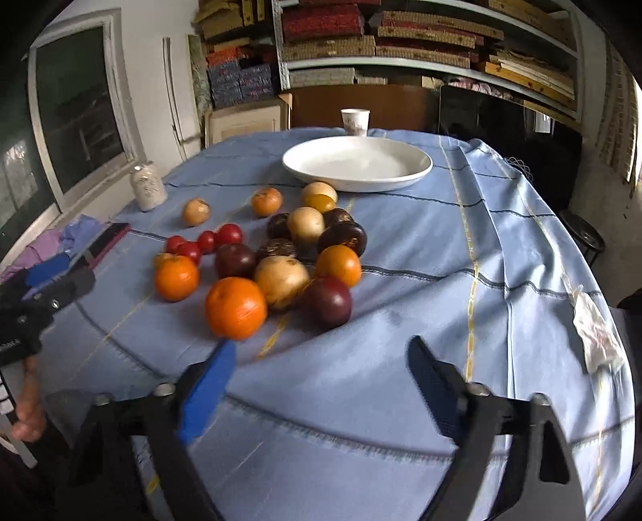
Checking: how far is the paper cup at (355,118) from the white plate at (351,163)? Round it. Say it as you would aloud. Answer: Twenty centimetres
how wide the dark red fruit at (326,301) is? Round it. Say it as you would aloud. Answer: Four centimetres
